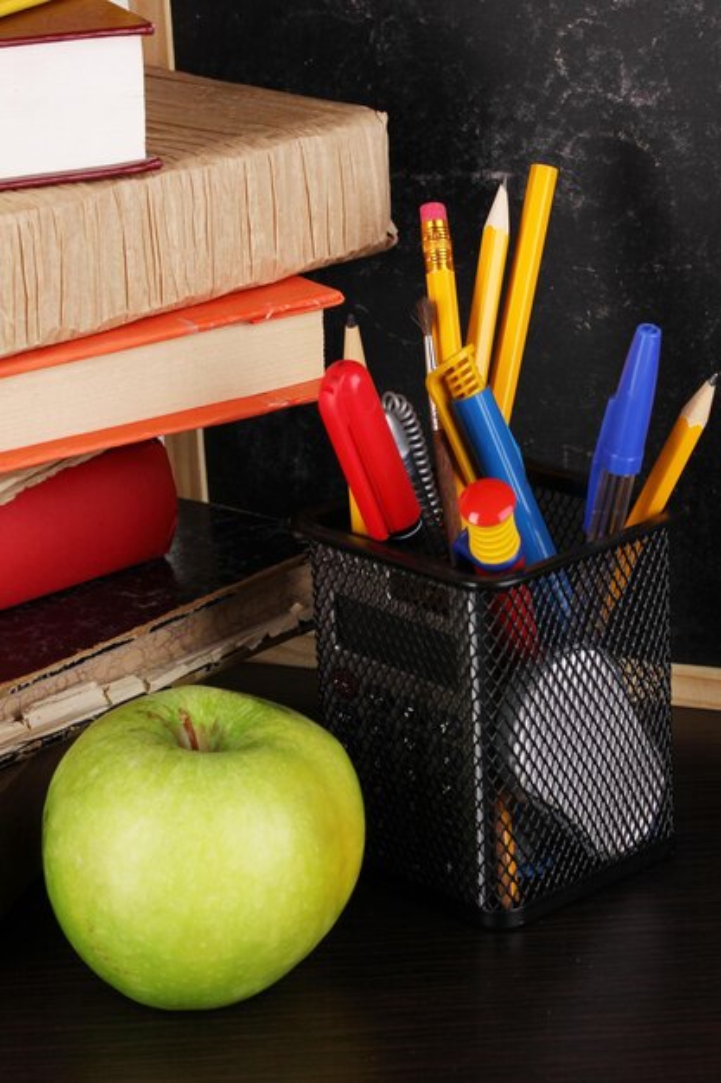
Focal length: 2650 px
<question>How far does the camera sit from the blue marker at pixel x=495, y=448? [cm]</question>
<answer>Looks like 69.3 cm.</answer>
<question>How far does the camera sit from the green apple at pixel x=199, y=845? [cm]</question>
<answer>Looks like 64.4 cm.</answer>
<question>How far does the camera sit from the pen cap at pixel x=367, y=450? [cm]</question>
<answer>Looks like 69.1 cm.</answer>
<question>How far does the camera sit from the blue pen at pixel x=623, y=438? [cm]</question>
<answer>Looks like 69.6 cm.</answer>
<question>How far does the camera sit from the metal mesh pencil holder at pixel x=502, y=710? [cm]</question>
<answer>Looks like 69.1 cm.</answer>
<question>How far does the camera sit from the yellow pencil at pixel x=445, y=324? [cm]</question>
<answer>Looks like 71.5 cm.</answer>
